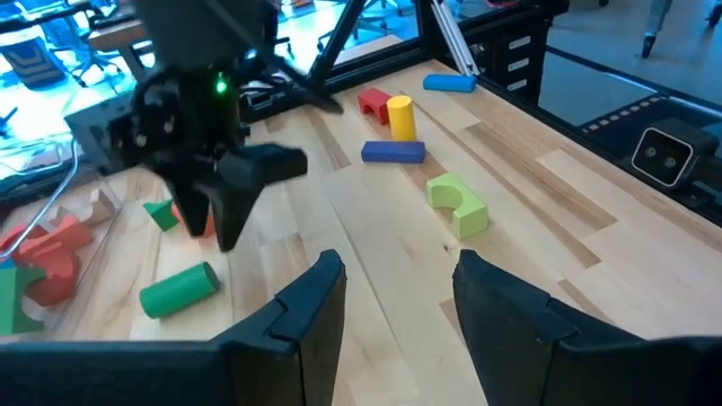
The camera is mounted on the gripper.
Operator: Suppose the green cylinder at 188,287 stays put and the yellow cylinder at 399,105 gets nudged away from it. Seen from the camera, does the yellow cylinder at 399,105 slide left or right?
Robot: Right
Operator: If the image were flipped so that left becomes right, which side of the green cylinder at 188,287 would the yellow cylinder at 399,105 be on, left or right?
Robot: Left
